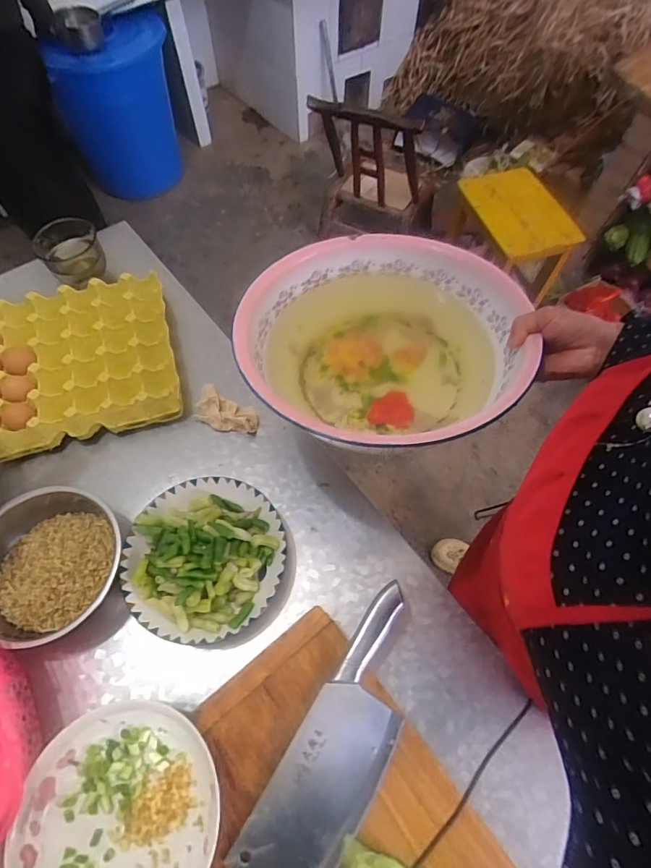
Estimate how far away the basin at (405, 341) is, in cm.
52.9
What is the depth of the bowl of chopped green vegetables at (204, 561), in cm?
56.6
